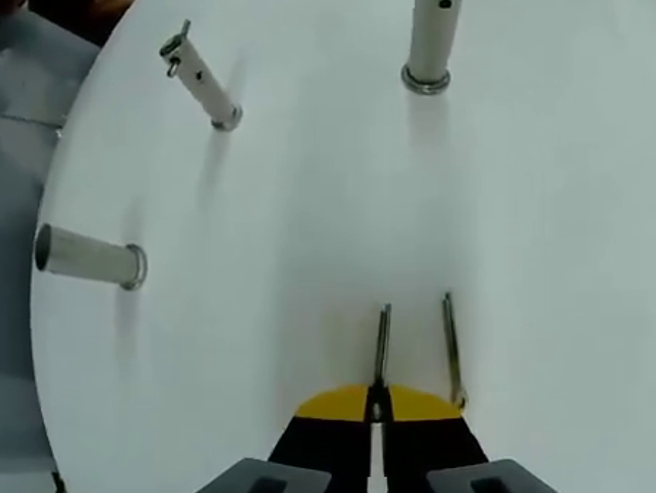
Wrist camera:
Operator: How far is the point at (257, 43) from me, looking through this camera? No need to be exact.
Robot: 17 cm
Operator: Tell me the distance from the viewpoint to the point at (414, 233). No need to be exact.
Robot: 13 cm
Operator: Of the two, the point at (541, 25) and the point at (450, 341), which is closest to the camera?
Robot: the point at (450, 341)
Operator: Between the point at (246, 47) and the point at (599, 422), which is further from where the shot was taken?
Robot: the point at (246, 47)
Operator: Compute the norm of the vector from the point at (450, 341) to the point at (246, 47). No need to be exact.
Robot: 21 cm
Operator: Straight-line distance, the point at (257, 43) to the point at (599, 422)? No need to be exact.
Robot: 30 cm
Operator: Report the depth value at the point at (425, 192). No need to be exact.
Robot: 13 cm
